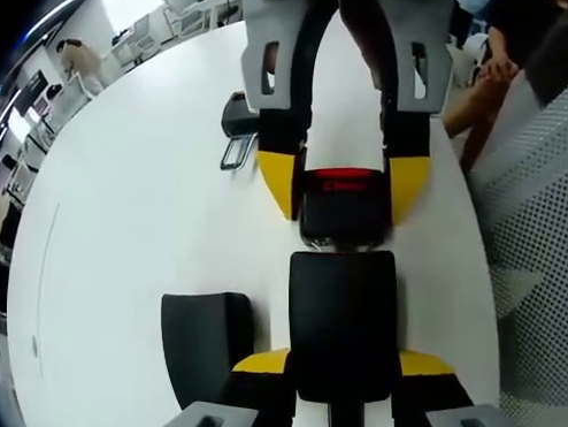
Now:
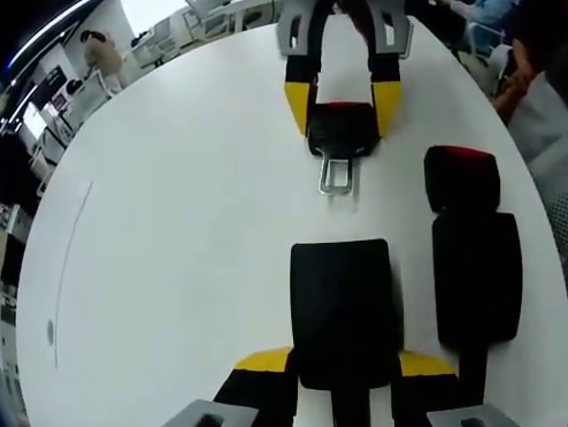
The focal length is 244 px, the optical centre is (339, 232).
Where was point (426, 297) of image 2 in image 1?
hidden
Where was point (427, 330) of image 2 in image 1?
hidden
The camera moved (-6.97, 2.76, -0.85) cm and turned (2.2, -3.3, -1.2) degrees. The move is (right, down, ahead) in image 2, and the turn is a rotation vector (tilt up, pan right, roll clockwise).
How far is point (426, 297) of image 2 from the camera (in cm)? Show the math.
Same point in image 1: hidden, so can't triangulate
Depth by eye ≈ 13.9 cm
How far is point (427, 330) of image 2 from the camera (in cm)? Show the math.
Same point in image 1: hidden, so can't triangulate
Depth by eye ≈ 13.1 cm
